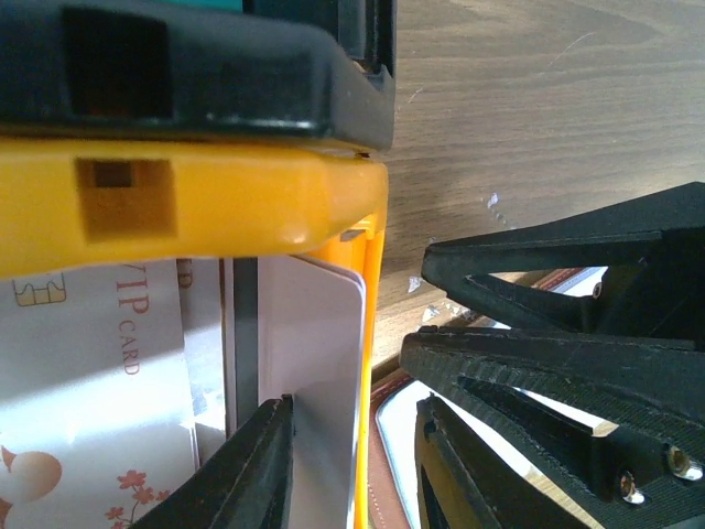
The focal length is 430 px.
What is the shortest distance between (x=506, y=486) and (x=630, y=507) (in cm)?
7.0

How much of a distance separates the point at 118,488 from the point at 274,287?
0.067 meters

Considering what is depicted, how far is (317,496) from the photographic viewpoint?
9.4cm

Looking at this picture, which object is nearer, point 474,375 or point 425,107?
point 474,375

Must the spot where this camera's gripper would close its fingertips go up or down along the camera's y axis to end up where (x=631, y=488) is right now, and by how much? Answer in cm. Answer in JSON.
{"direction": "down", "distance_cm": 1.8}

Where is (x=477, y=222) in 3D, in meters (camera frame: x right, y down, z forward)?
(0.048, -0.018, 0.163)

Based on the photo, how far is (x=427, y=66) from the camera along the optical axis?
0.445 ft

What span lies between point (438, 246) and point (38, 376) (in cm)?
10.7

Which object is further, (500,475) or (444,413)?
(444,413)

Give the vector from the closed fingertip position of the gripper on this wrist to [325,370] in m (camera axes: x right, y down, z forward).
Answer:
(-0.006, -0.014, -0.011)

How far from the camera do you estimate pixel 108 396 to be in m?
0.100

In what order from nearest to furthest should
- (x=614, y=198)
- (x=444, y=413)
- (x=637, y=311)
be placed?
1. (x=444, y=413)
2. (x=637, y=311)
3. (x=614, y=198)

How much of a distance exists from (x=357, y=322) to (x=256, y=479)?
0.098ft

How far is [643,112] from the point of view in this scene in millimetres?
198

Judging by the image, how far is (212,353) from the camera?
111 millimetres

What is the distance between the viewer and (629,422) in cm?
8.5

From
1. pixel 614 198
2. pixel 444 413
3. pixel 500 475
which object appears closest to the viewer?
pixel 500 475

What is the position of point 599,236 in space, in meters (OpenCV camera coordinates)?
(0.066, -0.009, 0.114)

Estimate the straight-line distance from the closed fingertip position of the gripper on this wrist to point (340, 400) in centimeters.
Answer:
1.6

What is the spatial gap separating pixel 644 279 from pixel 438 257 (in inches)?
2.25

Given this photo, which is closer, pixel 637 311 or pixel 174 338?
pixel 174 338

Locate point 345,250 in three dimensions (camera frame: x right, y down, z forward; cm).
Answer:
(-0.1, -0.4, 9.3)

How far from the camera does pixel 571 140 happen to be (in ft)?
0.584

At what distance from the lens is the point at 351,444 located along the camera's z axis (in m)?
0.082

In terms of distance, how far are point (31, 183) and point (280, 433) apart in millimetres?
67

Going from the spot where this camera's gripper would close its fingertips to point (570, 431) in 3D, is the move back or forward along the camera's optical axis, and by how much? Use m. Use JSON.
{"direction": "forward", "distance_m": 0.023}

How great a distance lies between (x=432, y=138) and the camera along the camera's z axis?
0.143m
